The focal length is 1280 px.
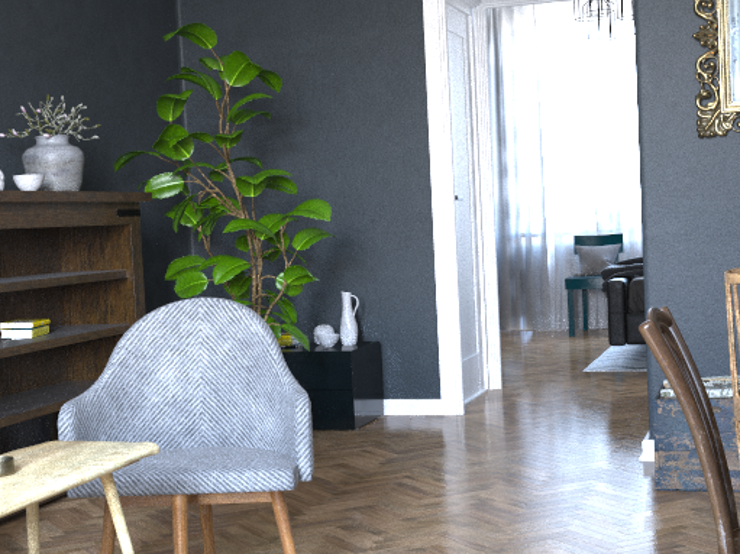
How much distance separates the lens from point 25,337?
4.94m

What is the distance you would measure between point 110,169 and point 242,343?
287cm

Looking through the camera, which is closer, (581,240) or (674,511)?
(674,511)

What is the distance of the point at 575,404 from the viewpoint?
21.9ft

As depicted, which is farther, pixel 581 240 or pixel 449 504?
pixel 581 240

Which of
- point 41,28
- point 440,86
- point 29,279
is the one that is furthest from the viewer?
point 440,86

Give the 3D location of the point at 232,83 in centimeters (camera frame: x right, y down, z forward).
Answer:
(-60, -84, 557)

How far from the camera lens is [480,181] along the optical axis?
7312 mm

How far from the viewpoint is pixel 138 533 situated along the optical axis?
4257 mm

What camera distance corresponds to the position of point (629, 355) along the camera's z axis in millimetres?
8753

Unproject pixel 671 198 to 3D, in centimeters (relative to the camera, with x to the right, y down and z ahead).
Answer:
(117, -30, 503)

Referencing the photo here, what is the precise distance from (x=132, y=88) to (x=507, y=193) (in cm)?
524

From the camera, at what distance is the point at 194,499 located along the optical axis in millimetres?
3315

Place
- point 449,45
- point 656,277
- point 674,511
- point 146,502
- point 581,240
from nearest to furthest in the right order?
point 146,502, point 674,511, point 656,277, point 449,45, point 581,240

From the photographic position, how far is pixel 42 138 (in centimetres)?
510

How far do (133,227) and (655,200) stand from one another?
7.06 ft

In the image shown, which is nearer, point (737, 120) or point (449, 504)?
point (449, 504)

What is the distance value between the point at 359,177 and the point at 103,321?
1694 millimetres

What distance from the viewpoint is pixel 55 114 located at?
566cm

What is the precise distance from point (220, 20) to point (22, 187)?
7.48 ft

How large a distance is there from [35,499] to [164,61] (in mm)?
4695

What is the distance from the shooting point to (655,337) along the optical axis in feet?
7.05

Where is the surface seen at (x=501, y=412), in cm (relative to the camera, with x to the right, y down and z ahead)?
(66, 69, 648)
